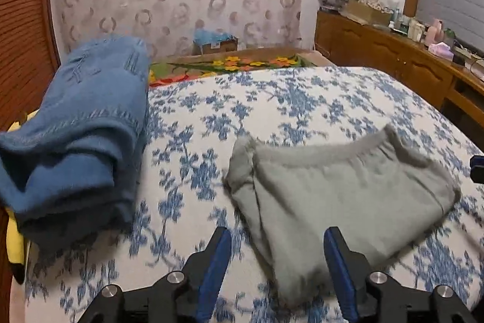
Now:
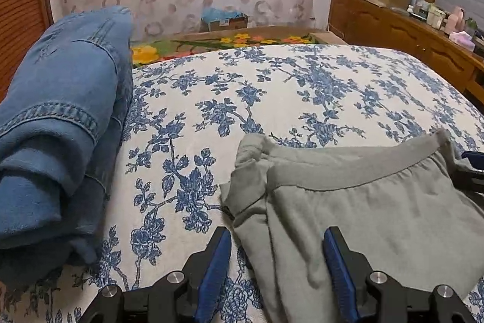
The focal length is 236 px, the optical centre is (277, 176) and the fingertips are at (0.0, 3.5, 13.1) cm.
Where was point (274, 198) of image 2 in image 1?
[257, 171]
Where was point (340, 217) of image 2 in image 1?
[305, 184]
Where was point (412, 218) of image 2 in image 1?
[361, 189]
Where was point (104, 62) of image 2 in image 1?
[137, 83]
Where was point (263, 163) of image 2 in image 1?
[250, 153]
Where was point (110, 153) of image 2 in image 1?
[140, 150]
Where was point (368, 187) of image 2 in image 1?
[324, 167]
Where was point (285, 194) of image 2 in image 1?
[265, 167]
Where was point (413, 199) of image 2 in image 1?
[361, 176]
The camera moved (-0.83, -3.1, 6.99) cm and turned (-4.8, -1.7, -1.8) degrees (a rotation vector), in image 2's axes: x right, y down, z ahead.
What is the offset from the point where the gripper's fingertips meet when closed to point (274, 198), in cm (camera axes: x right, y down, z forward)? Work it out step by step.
Match in image 1: (257, 171)
Lens distortion: small
Without the rotation = (257, 171) rotated by (4.8, 1.7, 1.8) degrees = (264, 151)
Disparity in y = 151 - 198 = -47 px
Pixels from centre = 151 - 176 = -25 px
Depth = (focal length · move down - pixels from centre · move ahead) / disparity = (236 · (-3.1) - (-25) · 6.99) / (-47) = (-731.6 - (-174.75)) / (-47) = -556.85 / (-47) = 11.8 cm
Right of the camera = (x - centre x) · depth / focal length = (274 - 277) · 11.8 / 236 = -0.2 cm
Down from the camera = (y - centre y) · depth / focal length = (198 - 176) · 11.8 / 236 = 1.1 cm
From the fingertips = (right, down, depth) - fingertips = (-0.2, 1.1, 11.8) - (0.0, 3.5, 13.1) = (-0.2, -2.4, -1.3) cm
Between the fingers? no
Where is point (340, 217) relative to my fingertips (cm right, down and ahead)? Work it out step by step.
Match in image 1: (305, 184)
Lens distortion: small
Without the rotation = (305, 184) rotated by (4.8, 1.7, 1.8) degrees = (312, 165)
Disparity in y = 165 - 217 = -52 px
Pixels from centre = 165 - 176 = -11 px
Depth = (focal length · move down - pixels from centre · move ahead) / disparity = (236 · (-3.1) - (-11) · 6.99) / (-52) = (-731.6 - (-76.89)) / (-52) = -654.71 / (-52) = 12.6 cm
Right of the camera ≈ 3.5 cm
Down from the camera ≈ 2.3 cm
From the fingertips = (right, down, depth) - fingertips = (3.5, 2.3, 12.6) - (0.0, 3.5, 13.1) = (3.5, -1.2, -0.5) cm
Between the fingers? maybe
